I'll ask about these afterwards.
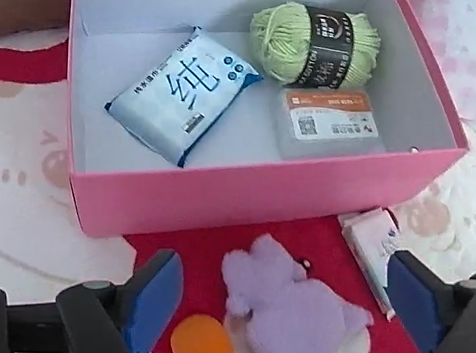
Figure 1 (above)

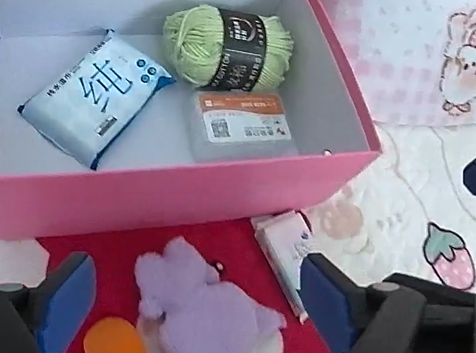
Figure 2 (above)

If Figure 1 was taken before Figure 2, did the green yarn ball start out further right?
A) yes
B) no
A
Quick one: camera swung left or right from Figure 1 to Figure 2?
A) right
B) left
A
